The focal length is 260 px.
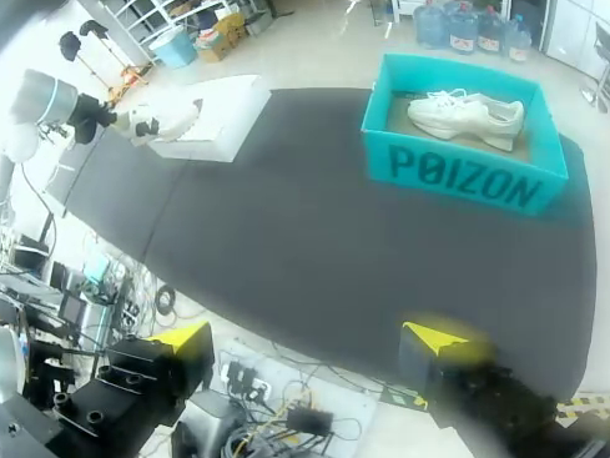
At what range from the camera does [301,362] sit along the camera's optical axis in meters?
1.088

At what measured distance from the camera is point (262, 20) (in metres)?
2.664

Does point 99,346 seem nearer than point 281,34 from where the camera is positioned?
Yes

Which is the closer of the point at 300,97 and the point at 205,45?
the point at 300,97

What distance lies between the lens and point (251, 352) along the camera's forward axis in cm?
115.2

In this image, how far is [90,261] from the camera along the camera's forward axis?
1757 mm

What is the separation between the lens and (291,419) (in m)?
0.951

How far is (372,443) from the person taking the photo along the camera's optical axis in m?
0.859

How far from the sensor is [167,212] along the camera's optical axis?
2.428ft

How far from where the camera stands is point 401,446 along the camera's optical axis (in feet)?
2.688

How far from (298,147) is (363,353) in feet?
1.681

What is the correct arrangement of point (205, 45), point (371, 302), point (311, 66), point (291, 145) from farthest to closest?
point (205, 45), point (311, 66), point (291, 145), point (371, 302)

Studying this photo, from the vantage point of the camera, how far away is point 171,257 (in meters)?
0.667

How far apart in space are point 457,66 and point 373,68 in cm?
165.6

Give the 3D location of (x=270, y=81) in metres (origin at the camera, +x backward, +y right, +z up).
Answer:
(-2.118, -0.322, 1.338)

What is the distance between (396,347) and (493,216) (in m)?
0.334

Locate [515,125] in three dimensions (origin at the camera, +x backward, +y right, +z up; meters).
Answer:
(-0.408, 0.463, 0.231)

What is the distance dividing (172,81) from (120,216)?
312.9 cm

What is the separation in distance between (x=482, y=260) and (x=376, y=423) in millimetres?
926

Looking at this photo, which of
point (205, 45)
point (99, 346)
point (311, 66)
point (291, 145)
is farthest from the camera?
point (205, 45)

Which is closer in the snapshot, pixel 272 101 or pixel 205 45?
pixel 272 101

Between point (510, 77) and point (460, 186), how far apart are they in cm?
31.9

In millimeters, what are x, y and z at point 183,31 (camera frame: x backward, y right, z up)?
(-2682, -1741, 2817)
